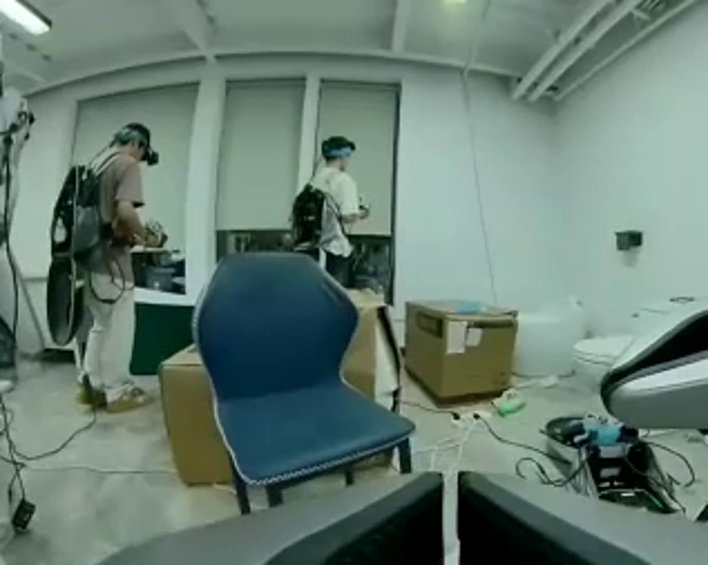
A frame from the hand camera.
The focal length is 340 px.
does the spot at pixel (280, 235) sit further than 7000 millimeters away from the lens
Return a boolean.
false
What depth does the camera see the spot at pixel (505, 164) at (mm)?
From the lens, the spot at pixel (505, 164) is about 2900 millimeters away.
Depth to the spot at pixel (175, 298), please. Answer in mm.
The camera sees the spot at pixel (175, 298) at a depth of 2720 millimeters.
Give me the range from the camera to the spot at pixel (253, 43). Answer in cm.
The spot at pixel (253, 43) lies at roughly 279.2 centimeters from the camera.
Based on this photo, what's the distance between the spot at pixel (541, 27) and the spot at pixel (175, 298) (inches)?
A string stretched from the spot at pixel (541, 27) to the spot at pixel (175, 298) would measure 145.9 inches.
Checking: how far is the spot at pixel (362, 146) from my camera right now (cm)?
From where the picture was taken, the spot at pixel (362, 146) is about 307.9 centimeters away.
